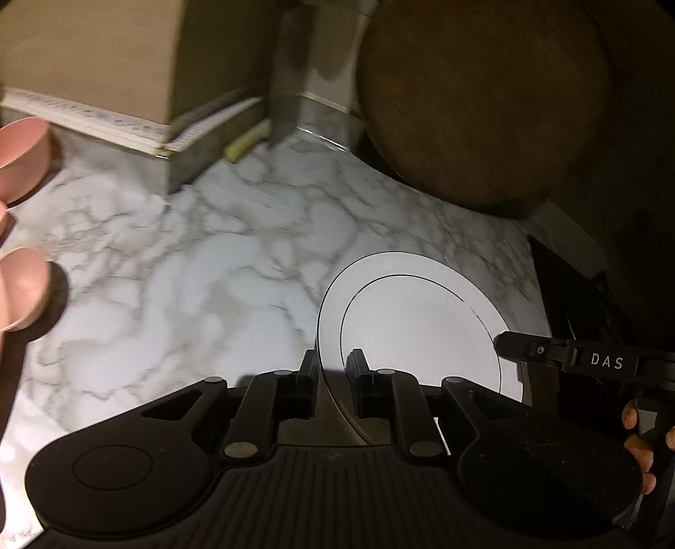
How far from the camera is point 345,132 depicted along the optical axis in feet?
1.41

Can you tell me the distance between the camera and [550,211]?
0.55 meters

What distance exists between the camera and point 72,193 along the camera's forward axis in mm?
238

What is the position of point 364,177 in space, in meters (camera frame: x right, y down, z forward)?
(0.042, -0.143, 0.418)

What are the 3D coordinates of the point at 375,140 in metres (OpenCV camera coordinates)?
(0.054, -0.185, 0.384)

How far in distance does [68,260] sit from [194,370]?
154mm

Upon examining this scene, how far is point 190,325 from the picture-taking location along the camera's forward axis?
0.22 m

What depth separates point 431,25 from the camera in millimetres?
247

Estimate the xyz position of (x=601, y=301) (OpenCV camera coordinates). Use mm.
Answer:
(470, 35, 406)

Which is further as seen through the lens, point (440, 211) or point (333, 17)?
point (440, 211)

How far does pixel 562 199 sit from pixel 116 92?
75.8cm

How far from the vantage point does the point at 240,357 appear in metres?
0.22

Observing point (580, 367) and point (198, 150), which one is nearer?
point (580, 367)

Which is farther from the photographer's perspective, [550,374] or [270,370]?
[550,374]

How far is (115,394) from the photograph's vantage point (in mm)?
165

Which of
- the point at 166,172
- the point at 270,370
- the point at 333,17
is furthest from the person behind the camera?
the point at 333,17

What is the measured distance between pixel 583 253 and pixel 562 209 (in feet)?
0.47

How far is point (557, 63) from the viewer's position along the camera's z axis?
24.5 cm

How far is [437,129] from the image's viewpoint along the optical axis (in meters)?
0.36

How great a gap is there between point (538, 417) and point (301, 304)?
0.21 meters

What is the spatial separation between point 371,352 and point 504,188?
0.39 meters

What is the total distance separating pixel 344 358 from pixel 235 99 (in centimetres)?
32.3

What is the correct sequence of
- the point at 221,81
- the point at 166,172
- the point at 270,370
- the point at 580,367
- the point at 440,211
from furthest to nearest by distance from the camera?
the point at 440,211 > the point at 221,81 > the point at 166,172 > the point at 270,370 > the point at 580,367
